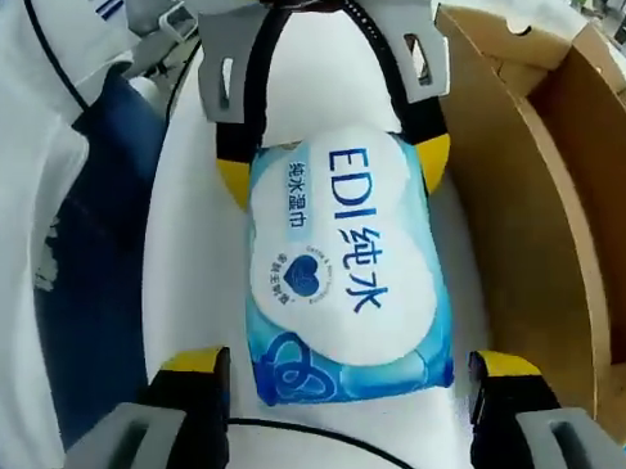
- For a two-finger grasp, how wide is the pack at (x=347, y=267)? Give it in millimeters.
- 79 millimeters
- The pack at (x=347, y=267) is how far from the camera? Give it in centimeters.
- 10 centimeters
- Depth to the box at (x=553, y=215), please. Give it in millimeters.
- 84 millimeters
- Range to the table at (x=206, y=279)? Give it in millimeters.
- 169 millimeters
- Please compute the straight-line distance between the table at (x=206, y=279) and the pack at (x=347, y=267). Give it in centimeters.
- 12 centimeters
